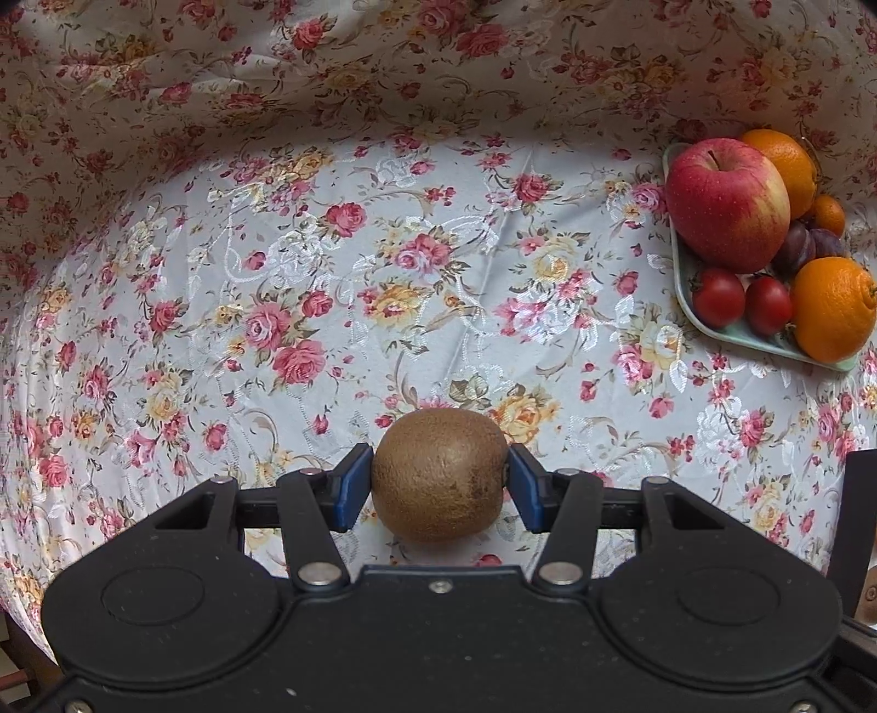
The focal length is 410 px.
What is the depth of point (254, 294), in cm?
22.0
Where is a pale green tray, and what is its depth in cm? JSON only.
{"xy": [686, 263], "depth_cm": 21.1}
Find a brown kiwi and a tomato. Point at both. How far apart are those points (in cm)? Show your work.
Brown kiwi: pixel (439, 461), depth ≈ 13.0 cm
Tomato: pixel (717, 295), depth ≈ 18.4 cm
Difference across the image ≈ 16.4 cm
Depth difference = 18.4 − 13.0 = 5.4 cm
Distance = √(difference across the image² + depth difference²) = √(16.4² + 5.4²) = 17.3 cm
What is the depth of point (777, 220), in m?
0.15
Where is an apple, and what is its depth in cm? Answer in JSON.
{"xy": [726, 196], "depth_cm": 15.7}
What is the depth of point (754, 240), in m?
0.16
